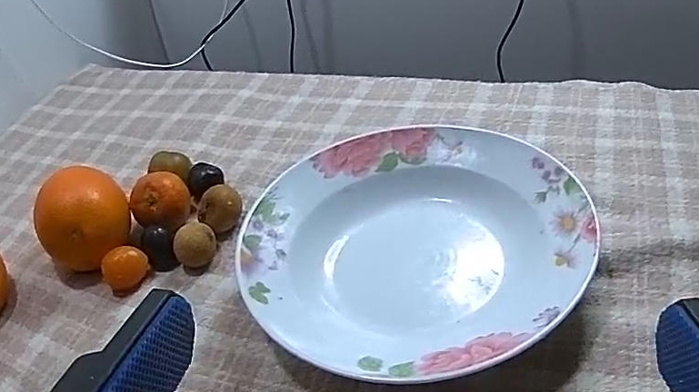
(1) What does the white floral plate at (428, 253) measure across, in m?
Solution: 0.171
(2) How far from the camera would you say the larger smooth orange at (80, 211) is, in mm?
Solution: 274
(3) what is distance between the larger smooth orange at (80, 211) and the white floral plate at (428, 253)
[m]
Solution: 0.198
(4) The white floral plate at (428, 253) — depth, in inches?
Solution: 11.4
